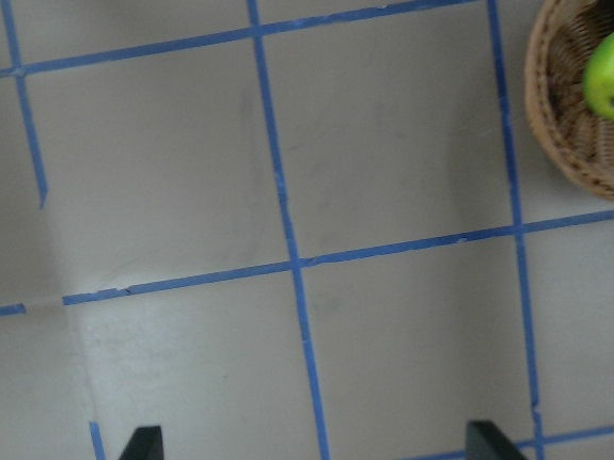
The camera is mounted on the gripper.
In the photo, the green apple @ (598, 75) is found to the right of the gripper.
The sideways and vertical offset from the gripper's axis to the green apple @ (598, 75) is 27.1 cm to the right and 18.5 cm up.
